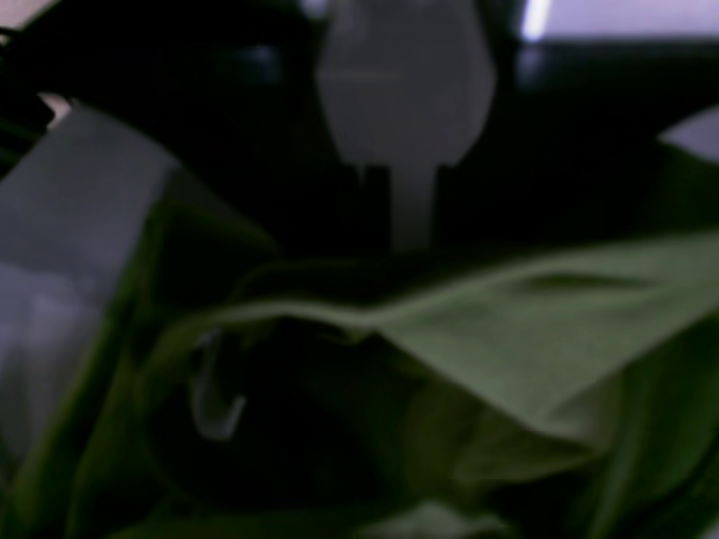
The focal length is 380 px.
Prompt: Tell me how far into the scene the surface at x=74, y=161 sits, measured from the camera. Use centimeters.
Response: 13.4 centimeters

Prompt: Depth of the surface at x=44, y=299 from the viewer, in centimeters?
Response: 13.3 centimeters

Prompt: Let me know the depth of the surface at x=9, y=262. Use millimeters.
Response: 133 millimeters

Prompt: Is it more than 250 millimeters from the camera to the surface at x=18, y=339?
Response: no

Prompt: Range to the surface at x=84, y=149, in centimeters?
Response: 13.4 centimeters

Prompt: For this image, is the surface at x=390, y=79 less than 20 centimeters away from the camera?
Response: yes

